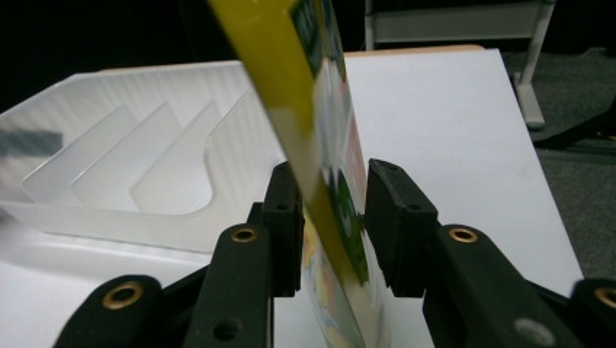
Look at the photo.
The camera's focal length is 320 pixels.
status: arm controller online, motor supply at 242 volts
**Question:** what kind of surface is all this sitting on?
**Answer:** a white tabletop

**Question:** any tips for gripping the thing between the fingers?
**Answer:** squeeze gently so it doesn't crumple

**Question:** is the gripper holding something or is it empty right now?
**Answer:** it's holding something, a shiny packet with some yellow on it.

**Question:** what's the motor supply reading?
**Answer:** 242 volts

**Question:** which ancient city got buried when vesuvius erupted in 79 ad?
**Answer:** pompeii

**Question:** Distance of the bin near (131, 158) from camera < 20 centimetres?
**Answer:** no

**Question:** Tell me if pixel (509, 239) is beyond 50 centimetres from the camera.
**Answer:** no

